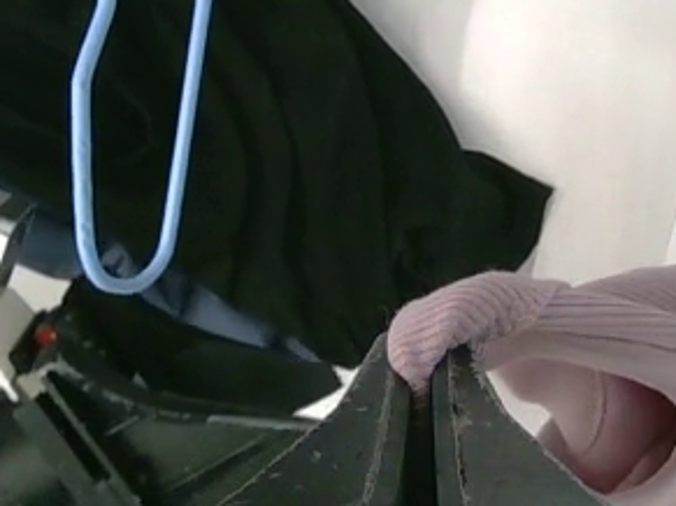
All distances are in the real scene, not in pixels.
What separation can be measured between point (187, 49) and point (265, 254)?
0.441ft

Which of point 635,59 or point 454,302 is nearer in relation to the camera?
point 454,302

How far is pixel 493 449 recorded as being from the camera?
94 millimetres

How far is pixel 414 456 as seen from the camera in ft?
0.322

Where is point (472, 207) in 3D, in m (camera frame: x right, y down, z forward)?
(0.080, -0.027, 0.530)

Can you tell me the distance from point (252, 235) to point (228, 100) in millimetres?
86

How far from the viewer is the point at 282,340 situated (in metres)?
0.620

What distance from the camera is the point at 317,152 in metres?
0.564

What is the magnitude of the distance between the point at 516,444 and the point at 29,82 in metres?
0.493

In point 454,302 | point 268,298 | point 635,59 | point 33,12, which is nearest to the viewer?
point 454,302

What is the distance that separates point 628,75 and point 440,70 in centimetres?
13.1

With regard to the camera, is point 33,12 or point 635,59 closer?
point 33,12

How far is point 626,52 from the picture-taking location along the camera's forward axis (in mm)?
551

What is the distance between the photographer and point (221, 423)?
1.178ft

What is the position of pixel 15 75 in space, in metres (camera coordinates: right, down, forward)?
(-0.178, -0.100, 0.528)

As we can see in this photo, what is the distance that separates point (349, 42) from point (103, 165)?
0.166 meters

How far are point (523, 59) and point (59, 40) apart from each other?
0.930ft

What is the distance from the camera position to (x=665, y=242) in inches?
20.28

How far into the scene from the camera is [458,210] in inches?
20.73

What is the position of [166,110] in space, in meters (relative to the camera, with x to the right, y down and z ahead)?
(-0.102, -0.087, 0.565)

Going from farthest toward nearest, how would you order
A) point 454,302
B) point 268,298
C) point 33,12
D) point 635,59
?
point 268,298
point 635,59
point 33,12
point 454,302

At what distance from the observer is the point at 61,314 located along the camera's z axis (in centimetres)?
39.8
